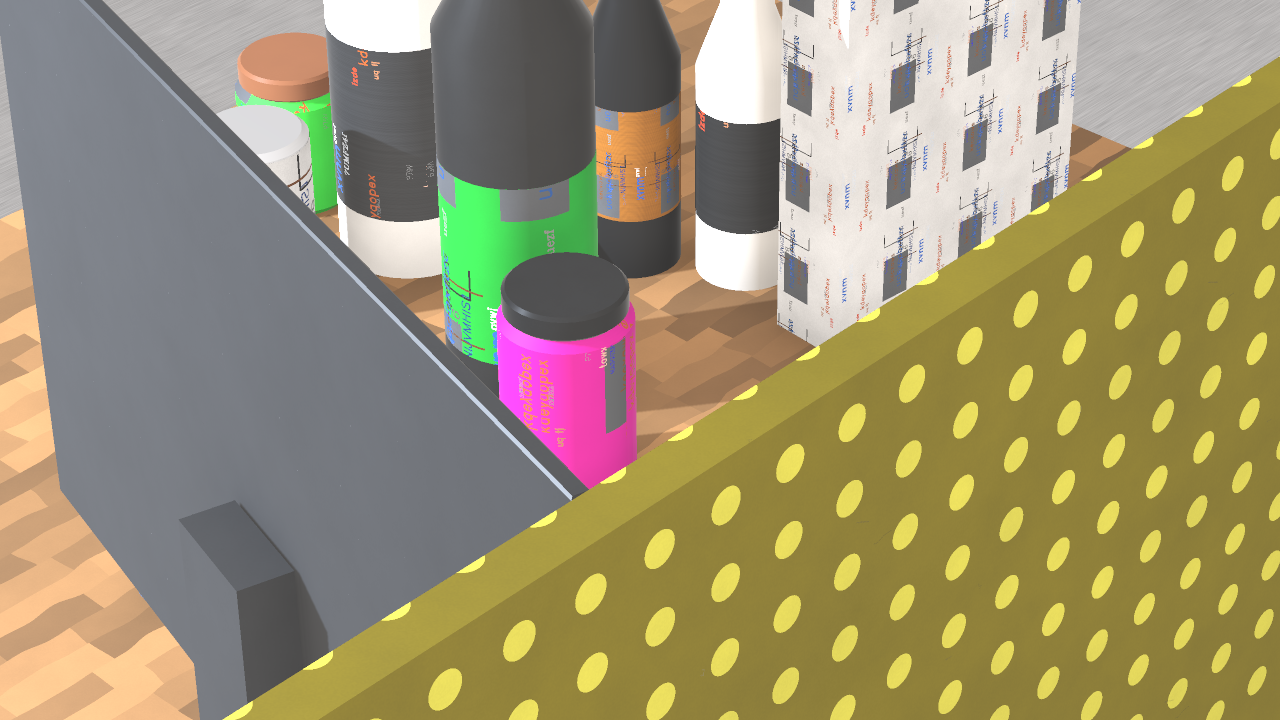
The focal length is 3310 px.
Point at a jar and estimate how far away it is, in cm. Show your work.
Position in the image: (571, 360)
Edge pixels: (498, 371), (635, 369)
Apparent size = √((635 − 498)² + (371 − 369)²) = 137 px
Real size ≈ 7.3 cm
Distance from the camera = focal length × real size / apparent size = 3310 × 7.3 / 137 = 176.4 cm
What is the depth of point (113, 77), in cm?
132.0
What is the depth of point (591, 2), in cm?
229.1
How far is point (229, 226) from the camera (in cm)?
125.1
